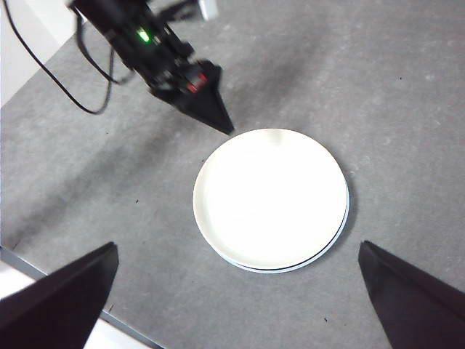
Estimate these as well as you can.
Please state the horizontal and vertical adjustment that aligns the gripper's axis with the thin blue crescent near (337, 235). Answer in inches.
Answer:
Right: 5 in, down: 6 in
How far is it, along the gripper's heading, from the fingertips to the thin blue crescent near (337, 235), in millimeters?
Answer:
241 mm
